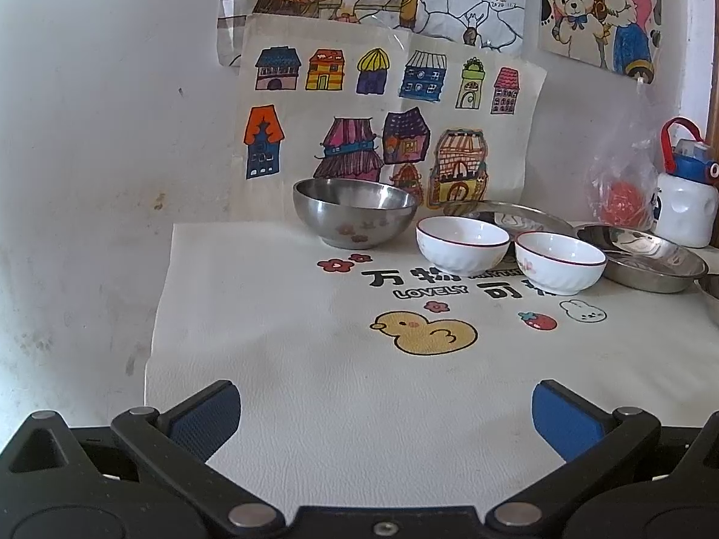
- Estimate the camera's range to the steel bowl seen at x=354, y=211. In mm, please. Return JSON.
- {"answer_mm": 413}
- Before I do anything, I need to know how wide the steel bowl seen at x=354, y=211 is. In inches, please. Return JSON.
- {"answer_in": 4.5}
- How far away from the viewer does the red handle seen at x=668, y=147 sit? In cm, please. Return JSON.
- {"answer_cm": 56.2}
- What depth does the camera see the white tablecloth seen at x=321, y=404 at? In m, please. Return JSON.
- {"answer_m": 0.233}
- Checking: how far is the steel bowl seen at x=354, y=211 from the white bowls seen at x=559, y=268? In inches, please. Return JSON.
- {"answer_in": 7.4}
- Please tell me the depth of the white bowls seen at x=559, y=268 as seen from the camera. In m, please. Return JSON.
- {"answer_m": 0.363}
